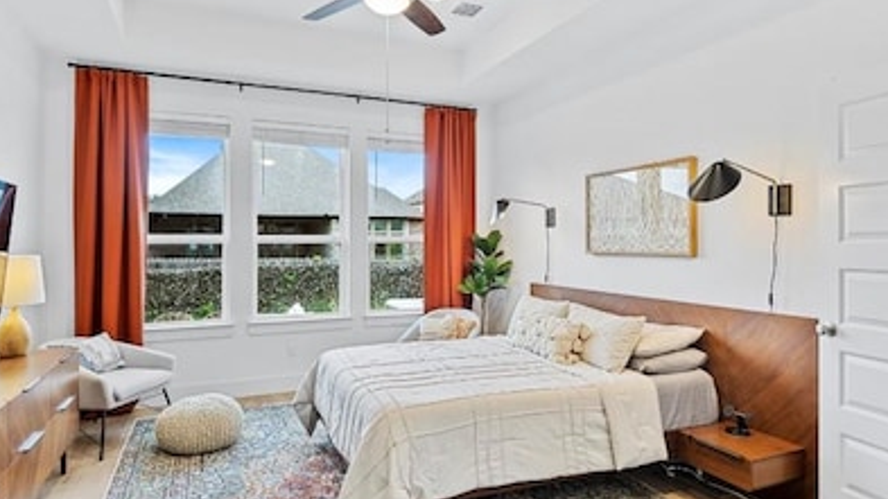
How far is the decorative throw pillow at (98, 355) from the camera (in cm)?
400.8
